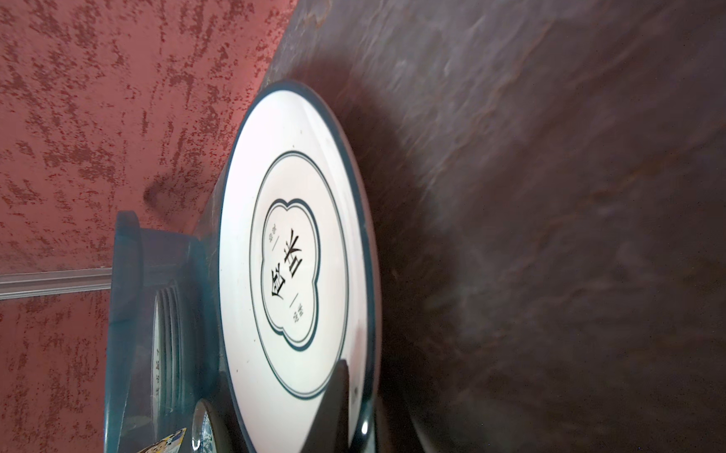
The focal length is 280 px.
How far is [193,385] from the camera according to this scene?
0.901 ft

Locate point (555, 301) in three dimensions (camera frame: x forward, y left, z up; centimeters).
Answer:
(6.2, -4.1, -1.5)

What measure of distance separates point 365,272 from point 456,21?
72mm

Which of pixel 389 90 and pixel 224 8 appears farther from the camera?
pixel 224 8

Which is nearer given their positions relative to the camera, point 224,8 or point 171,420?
point 224,8

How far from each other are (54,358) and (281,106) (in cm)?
73.0

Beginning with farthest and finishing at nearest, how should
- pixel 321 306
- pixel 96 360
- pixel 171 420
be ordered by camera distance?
pixel 96 360 → pixel 171 420 → pixel 321 306

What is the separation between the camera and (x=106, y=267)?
0.587 metres

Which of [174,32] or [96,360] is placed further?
[96,360]

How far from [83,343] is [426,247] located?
0.772 m

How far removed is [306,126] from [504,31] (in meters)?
0.079

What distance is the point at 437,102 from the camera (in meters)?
0.084

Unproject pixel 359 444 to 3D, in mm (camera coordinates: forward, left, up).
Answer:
(79, 1, -56)

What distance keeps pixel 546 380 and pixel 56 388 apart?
0.795m

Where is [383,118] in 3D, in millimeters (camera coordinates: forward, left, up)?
(102, -7, 37)

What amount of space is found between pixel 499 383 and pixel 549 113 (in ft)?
0.199

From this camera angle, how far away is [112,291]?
24.2 cm

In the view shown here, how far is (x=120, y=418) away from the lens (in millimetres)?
215

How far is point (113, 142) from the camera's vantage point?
0.266 m

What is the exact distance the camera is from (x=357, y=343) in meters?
0.089

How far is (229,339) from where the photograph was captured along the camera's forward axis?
0.643 ft

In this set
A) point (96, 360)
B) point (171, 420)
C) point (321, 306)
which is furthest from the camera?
point (96, 360)

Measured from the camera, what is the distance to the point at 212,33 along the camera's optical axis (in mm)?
194
